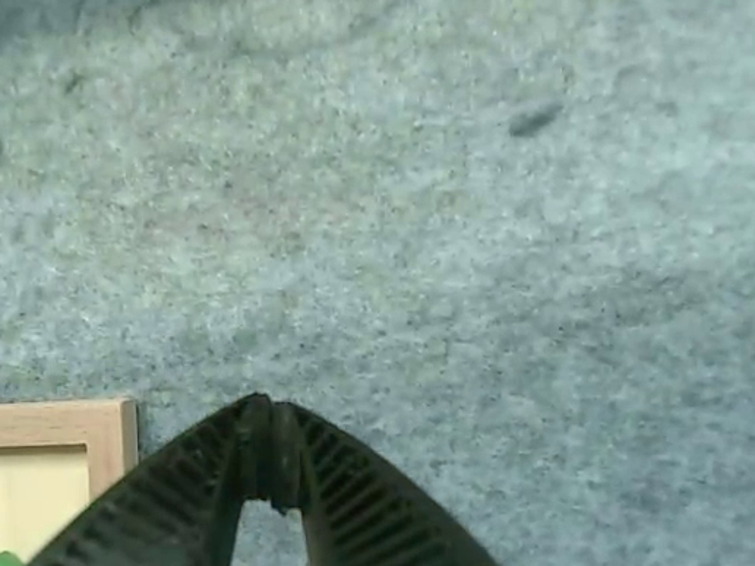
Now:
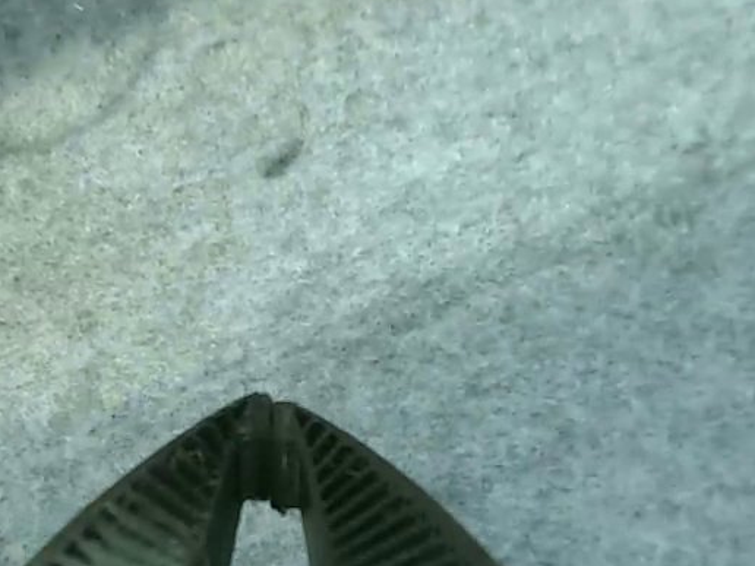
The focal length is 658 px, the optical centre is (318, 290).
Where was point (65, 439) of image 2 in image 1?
[246, 358]
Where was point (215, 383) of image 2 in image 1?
[416, 335]
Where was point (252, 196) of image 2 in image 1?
[495, 152]
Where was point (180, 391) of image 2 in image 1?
[378, 335]
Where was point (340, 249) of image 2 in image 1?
[578, 225]
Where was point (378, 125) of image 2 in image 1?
[647, 106]
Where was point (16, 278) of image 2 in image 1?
[228, 184]
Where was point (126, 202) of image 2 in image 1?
[359, 130]
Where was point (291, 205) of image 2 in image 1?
[535, 169]
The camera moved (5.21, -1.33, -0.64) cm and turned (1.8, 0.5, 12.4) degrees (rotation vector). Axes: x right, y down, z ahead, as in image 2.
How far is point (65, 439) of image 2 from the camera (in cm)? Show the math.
Match in image 1: (246, 358)
Lens distortion: small
With the camera's turn undone = (246, 358) rotated by (-1.8, -0.5, -12.4) degrees = (259, 393)
Parallax in x = 259 − 65 = 194 px
Pixels from centre = 259 − 318 = -59 px
Depth = (focal length × move right − pixels from centre × move ahead) / parallax = (658 × 5.21 − (-59) × (-0.64)) / 194 = (3428.18 − 37.76) / 194 = 3390.42 / 194 = 17.5 cm
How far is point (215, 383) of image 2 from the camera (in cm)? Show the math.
Match in image 1: (416, 335)
Lens distortion: small
With the camera's turn undone = (416, 335) rotated by (-1.8, -0.5, -12.4) degrees = (420, 334)
Parallax in x = 420 − 215 = 205 px
Pixels from centre = 420 − 318 = 102 px
Depth = (focal length × move right − pixels from centre × move ahead) / parallax = (658 × 5.21 − 102 × (-0.64)) / 205 = (3428.18 − (-65.28)) / 205 = 3493.46 / 205 = 17.0 cm
